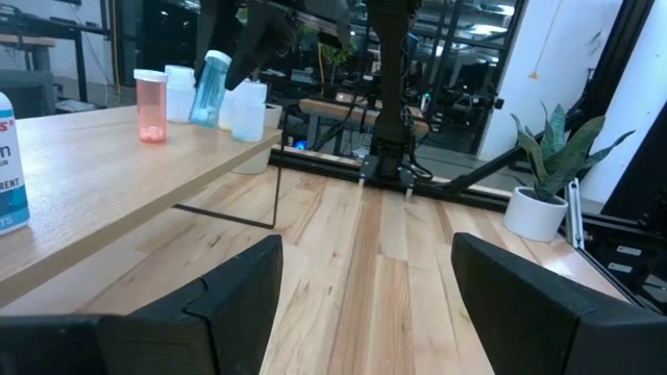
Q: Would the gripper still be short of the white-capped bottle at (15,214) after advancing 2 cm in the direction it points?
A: Yes.
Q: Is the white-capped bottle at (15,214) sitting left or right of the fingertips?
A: Left, I think.
